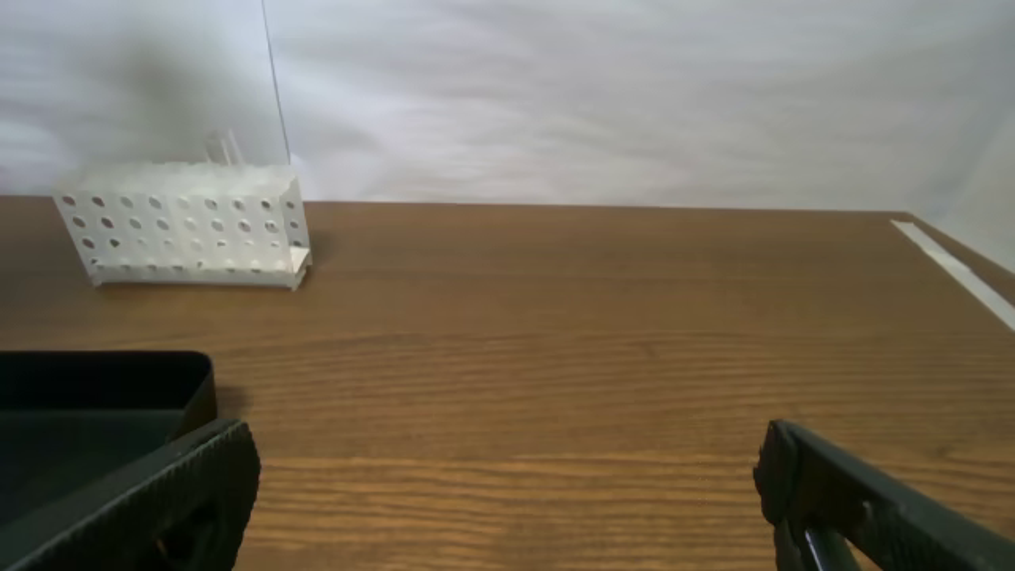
A ruler laid along the rack at (187, 233) would read about nineteen centimetres.
The physical width of the rack at (187, 233) comes out to ten centimetres.
